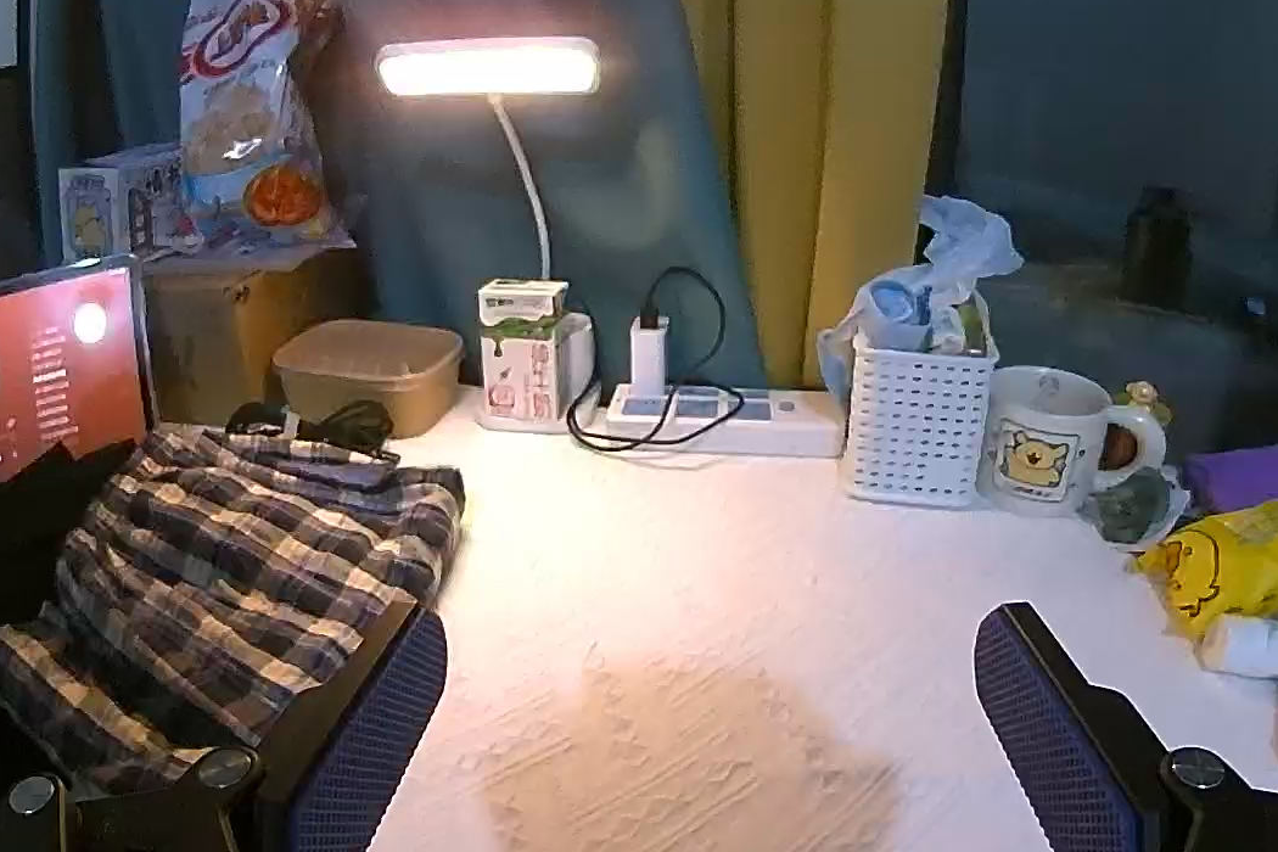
Q1. Which side edge of the frame is the tissue box at pixel (119, 200) farthest from: right or left?
(A) left
(B) right
A1. (B)

Q2. To find the white basket at pixel (917, 414) in a copy of this photo flipped top-to-bottom, should you look on the right or left?
(A) right
(B) left
A2. (A)

